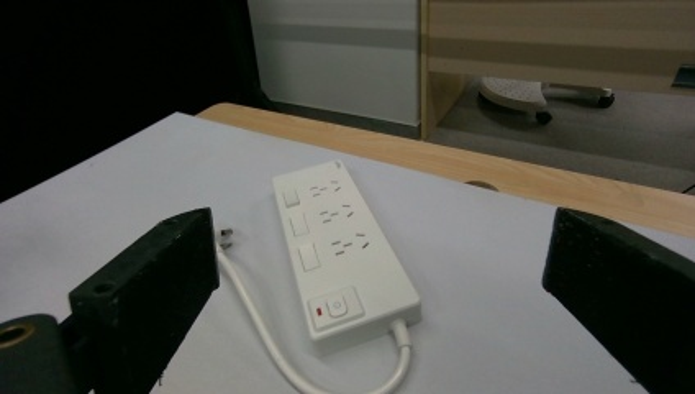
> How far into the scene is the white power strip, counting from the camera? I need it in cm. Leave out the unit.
27.4
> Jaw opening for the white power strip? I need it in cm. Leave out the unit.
8.2
